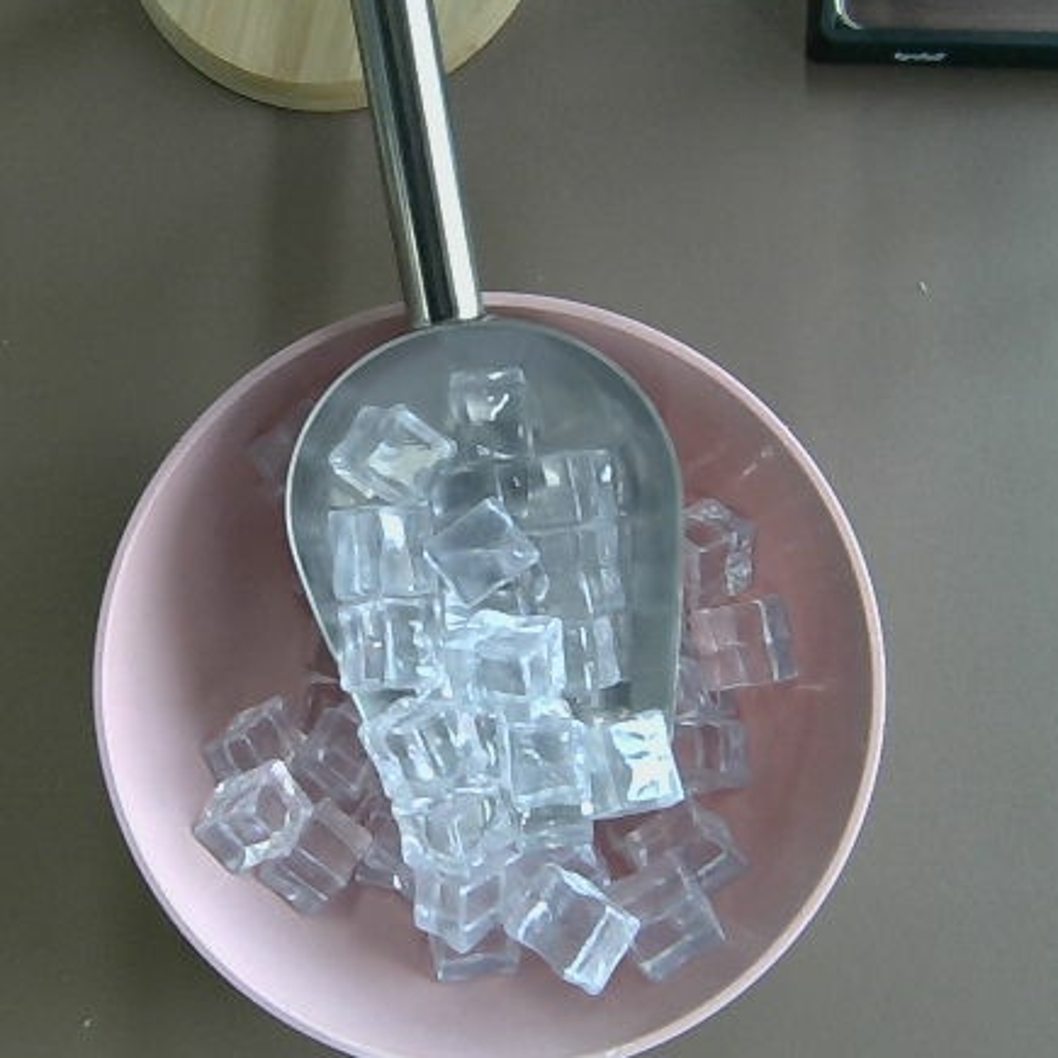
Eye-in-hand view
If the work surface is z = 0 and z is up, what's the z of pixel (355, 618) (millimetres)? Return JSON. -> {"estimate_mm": 93}
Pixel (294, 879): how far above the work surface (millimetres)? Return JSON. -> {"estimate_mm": 59}
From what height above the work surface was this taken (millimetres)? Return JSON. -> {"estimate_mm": 381}
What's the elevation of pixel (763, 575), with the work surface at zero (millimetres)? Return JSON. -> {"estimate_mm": 51}
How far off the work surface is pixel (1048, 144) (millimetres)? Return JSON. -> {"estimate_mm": 0}
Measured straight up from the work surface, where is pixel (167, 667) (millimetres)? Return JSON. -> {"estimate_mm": 69}
